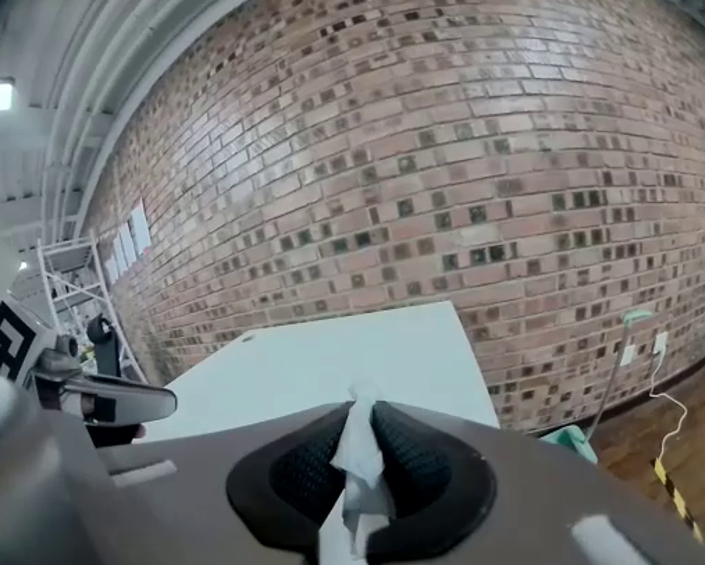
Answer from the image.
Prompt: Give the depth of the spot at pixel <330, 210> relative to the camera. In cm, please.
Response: 63.6 centimetres

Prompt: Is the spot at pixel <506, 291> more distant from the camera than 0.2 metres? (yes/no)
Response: Yes

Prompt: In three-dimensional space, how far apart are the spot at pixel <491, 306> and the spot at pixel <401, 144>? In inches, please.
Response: 21.4 inches

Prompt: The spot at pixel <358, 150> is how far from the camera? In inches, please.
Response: 22.5 inches

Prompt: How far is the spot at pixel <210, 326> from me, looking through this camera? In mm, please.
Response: 941 millimetres

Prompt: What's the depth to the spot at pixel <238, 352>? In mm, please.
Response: 606 millimetres

